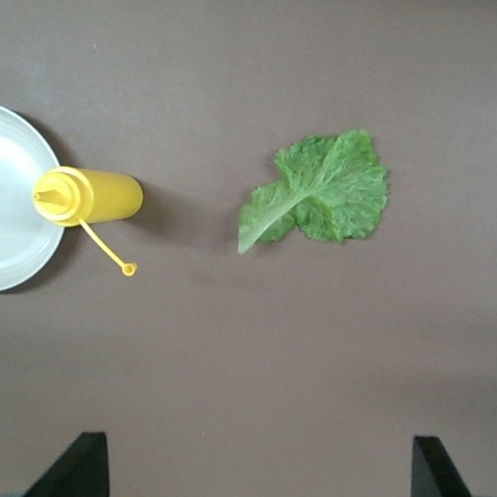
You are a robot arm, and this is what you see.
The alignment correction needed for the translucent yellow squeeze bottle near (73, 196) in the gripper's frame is 16 cm left and 8 cm up.
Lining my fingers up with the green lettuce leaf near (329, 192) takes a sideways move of 5 cm right.
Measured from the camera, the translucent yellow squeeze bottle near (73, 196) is 40 cm away.
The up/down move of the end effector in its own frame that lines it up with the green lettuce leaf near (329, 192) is 8 cm up.
